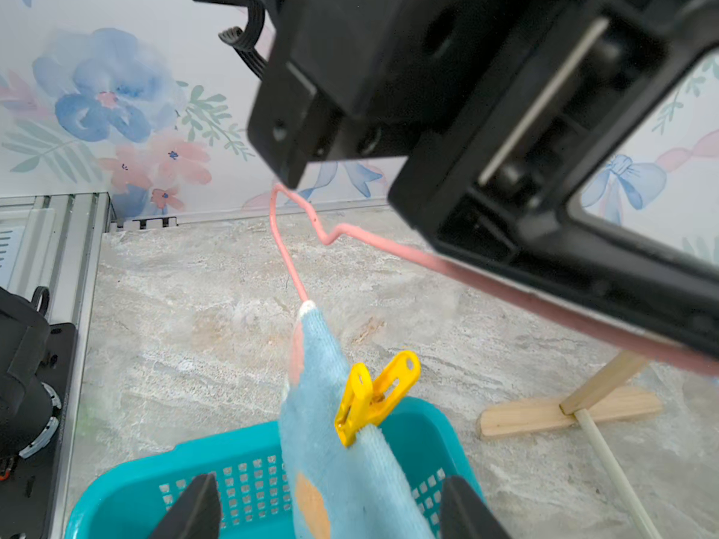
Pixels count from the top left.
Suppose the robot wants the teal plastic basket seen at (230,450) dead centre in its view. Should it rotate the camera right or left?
left

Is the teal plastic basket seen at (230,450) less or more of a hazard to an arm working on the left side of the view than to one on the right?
more

